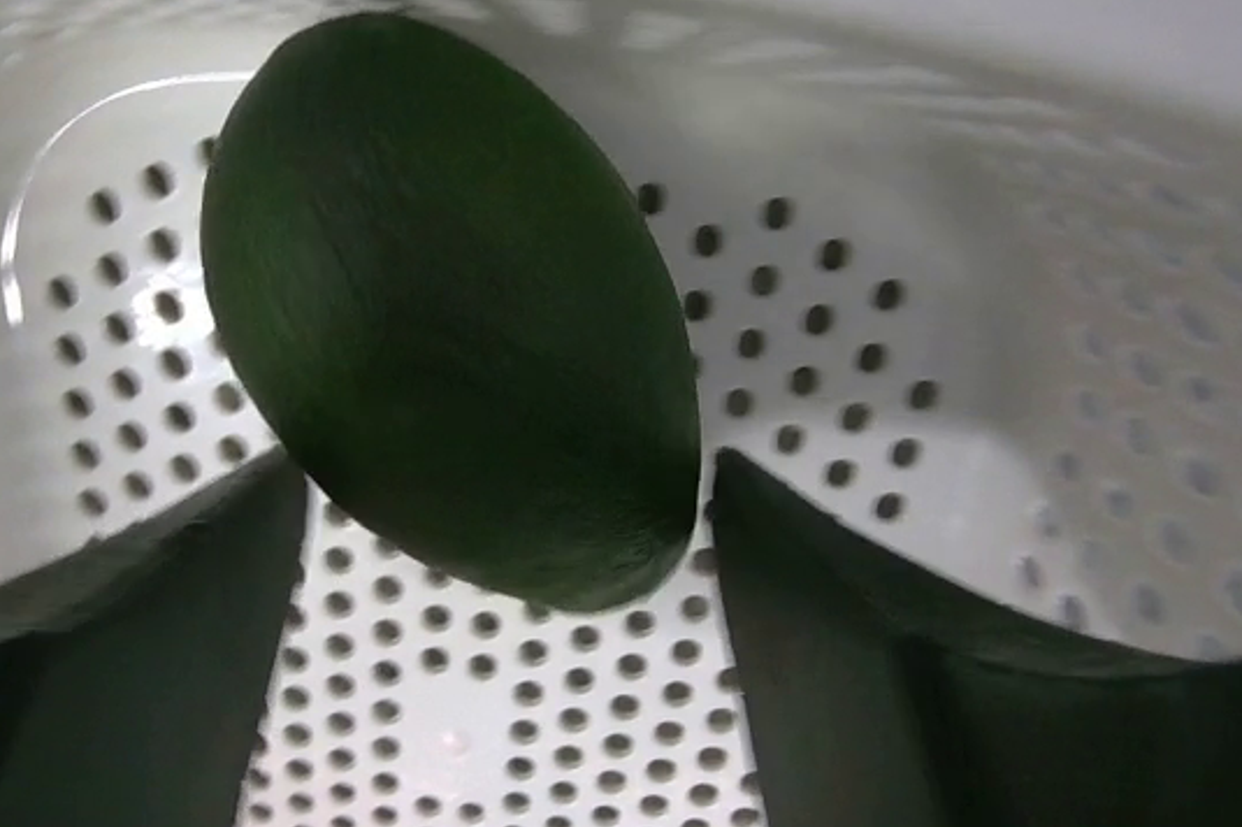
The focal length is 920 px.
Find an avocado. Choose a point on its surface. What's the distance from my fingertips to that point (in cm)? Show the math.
Where the fingertips would meet: at (503, 468), depth ≈ 14.9 cm
Avocado: at (442, 296), depth ≈ 10.4 cm
Forward = object depth − fingertip depth = 10.4 − 14.9 = -4.5 cm
Right of the fingertips ≈ -0.5 cm
Down from the fingertips ≈ -2.5 cm
Distance = √(forward² + right² + down²) = √((-4.5)² + (-0.5)² + (-2.5)²) = 5.2 cm
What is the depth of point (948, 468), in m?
0.168
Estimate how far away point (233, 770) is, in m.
0.112
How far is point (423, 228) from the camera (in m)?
0.103
